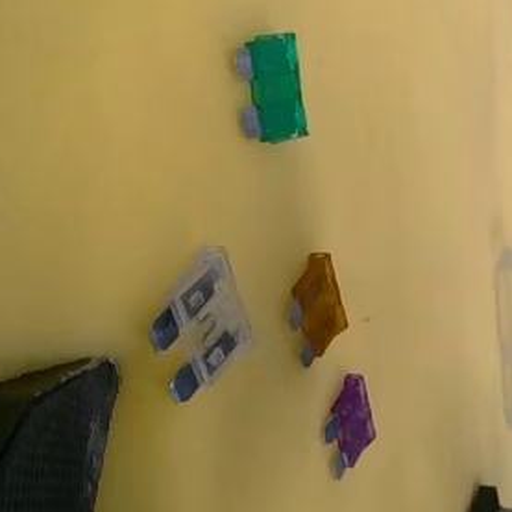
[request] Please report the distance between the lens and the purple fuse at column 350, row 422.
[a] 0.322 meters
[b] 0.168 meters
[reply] b
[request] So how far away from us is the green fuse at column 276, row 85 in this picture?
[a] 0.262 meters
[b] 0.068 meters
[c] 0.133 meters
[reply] c
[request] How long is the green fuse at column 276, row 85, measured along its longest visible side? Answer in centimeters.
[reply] 1.9 centimeters
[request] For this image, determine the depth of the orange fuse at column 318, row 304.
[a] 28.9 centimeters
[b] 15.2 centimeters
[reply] b
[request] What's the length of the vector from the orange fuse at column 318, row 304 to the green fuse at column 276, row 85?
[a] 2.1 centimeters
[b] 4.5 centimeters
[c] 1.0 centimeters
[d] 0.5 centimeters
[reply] b
